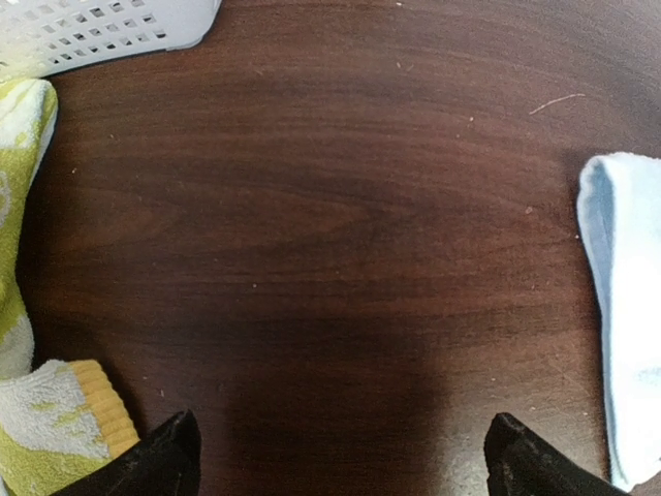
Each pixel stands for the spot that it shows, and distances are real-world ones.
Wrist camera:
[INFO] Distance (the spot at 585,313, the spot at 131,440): 193 mm.
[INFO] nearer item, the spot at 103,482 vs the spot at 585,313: The spot at 103,482.
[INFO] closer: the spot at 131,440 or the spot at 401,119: The spot at 131,440.
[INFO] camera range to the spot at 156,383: 115 mm.
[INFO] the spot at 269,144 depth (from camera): 139 mm.
